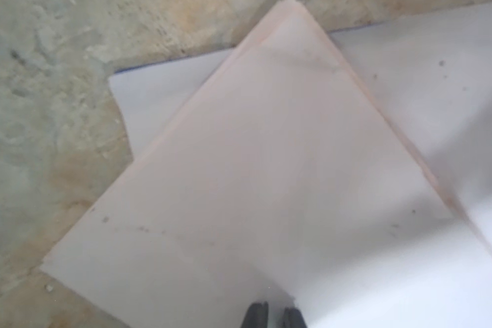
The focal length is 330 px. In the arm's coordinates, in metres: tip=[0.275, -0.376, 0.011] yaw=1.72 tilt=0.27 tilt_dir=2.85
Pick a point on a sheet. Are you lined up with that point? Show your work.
Sheet: pixel (276, 200)
Spot straight below the gripper: (267, 315)
Error right in the picture ≈ 0.002 m
Error up in the picture ≈ 0.034 m
Picture right, in the arm's axes = (cos(yaw), sin(yaw)) = (cos(1.72), sin(1.72)) = (-0.149, 0.989)
Picture up, in the arm's axes = (-sin(yaw), cos(yaw)) = (-0.989, -0.149)
Move = error right × picture right + error up × picture up = 0.002 × (-0.149, 0.989) + 0.034 × (-0.989, -0.149) = (-0.034, -0.003) m
New position = tip + move = (0.275, -0.376) + (-0.034, -0.003) = (0.241, -0.379) m
Length of the move = √((-0.034)² + (-0.003)²) = 0.034 m
Lined up (within 0.02 m)? 0.034 ≥ 0.02, so no
